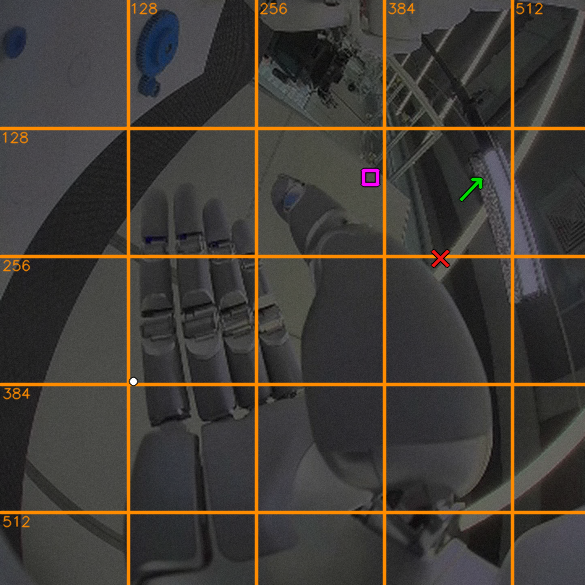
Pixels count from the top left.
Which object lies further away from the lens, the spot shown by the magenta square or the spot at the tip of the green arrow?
The spot shown by the magenta square.
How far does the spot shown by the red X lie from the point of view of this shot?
About 1.89 meters.
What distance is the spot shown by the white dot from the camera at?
About 0.88 meters.
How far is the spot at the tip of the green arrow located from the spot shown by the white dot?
About 1.50 meters.
